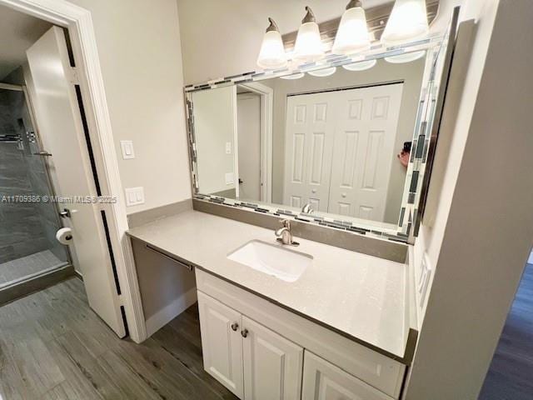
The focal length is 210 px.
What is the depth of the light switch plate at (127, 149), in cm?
131.6
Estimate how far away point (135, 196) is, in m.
1.396
